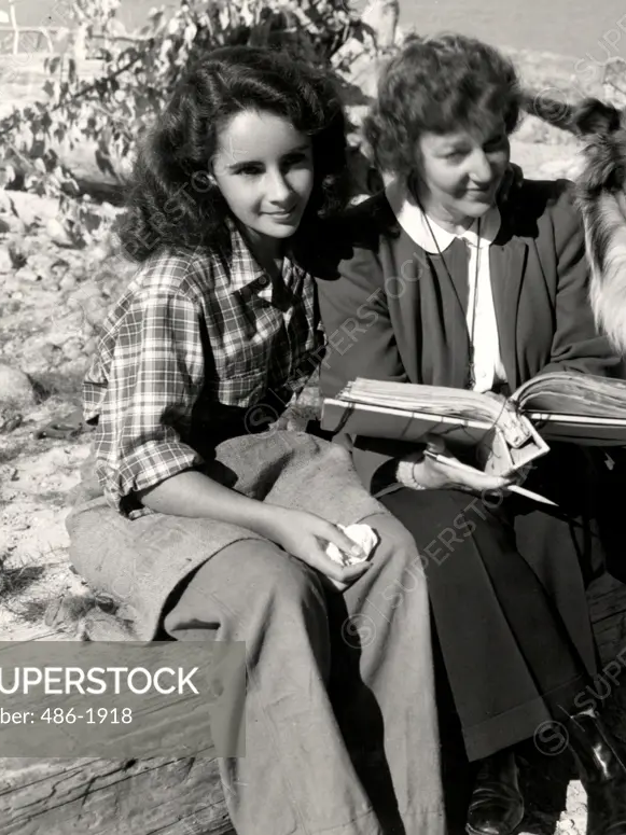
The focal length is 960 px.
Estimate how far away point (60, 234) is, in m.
6.703
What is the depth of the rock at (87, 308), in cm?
596.9
